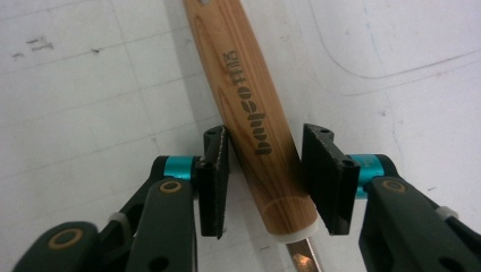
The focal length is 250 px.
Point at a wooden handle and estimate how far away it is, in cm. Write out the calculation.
Location: (241, 83)
Edge pixels: (224, 122), (279, 101)
Size in pixels = √((279 − 224)² + (122 − 101)²) = 59 px
Actual size ≈ 2.0 cm
Distance = focal length × actual size / size in pixels = 250 × 2.0 / 59 = 8.5 cm
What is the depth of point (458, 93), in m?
0.118
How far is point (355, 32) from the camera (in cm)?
10.9
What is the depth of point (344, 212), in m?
0.065
